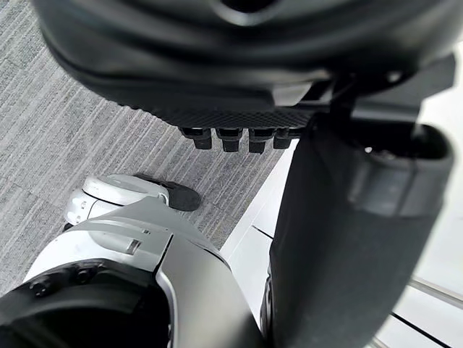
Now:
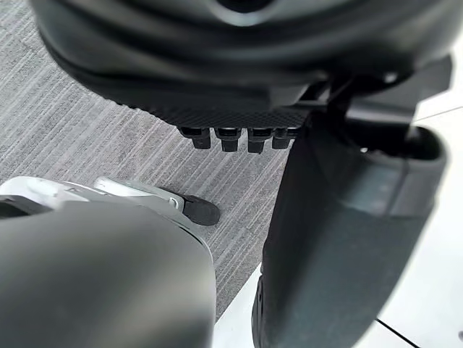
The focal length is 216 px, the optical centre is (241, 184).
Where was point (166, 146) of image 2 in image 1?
[118, 123]
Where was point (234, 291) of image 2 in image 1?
hidden
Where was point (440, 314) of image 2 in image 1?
hidden
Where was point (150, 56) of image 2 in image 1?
on the gripper
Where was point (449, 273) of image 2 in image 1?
hidden
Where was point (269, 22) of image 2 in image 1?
on the gripper
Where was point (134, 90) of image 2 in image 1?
on the gripper
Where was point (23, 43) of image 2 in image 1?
out of view
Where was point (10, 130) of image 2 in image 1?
out of view
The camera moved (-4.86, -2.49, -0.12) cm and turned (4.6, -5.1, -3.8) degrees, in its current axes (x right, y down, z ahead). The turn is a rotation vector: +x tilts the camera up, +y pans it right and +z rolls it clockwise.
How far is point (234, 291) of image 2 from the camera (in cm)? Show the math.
Match in image 1: hidden, so can't triangulate
Depth ≈ 64.1 cm
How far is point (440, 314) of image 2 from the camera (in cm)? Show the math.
Match in image 1: hidden, so can't triangulate
Depth ≈ 24.4 cm
